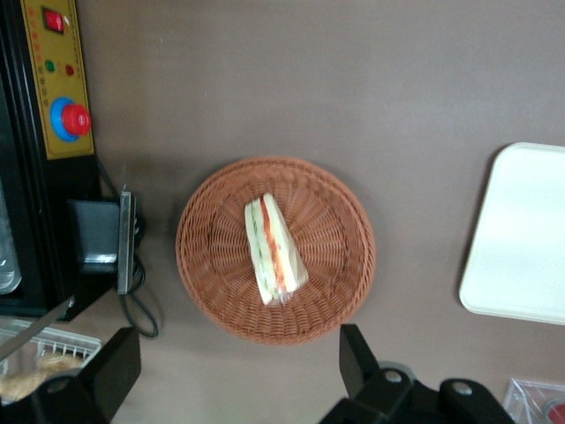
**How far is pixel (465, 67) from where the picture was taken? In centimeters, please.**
46.1 cm

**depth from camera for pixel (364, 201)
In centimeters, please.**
52.2 cm

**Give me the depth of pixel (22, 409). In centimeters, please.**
9.6 cm

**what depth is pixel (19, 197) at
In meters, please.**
0.419 m

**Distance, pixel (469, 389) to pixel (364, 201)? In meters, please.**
0.437 m

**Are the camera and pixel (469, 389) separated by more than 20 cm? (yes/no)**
no

